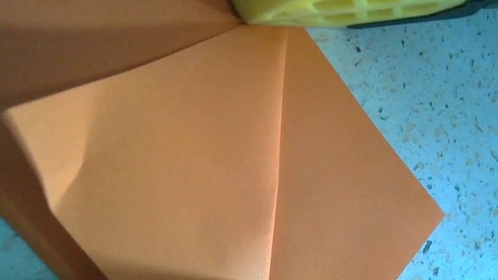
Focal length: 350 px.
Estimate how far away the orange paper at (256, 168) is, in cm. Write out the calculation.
Physical size ~ 11.2 cm
Edge pixels: (5, 168), (405, 168)
Apparent size = 405 - 5 = 400 px
Distance from the camera = focal length * physical size / apparent size = 350 * 11.2 / 400 = 9.8 cm
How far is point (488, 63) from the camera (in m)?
0.150
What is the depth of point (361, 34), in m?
0.122
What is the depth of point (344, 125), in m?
0.112
